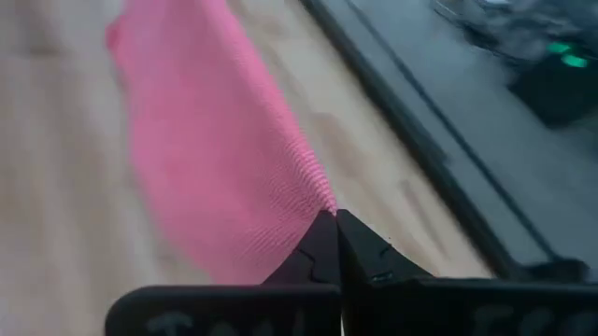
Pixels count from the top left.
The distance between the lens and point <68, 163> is 0.25 meters.
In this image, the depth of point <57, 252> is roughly 0.22 meters.
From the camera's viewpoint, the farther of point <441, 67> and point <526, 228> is point <441, 67>.
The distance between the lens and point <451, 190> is 0.36 meters.
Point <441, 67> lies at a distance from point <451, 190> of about 2.13 meters.
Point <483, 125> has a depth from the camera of 1.97 meters.
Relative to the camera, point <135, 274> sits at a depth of 0.23 meters.
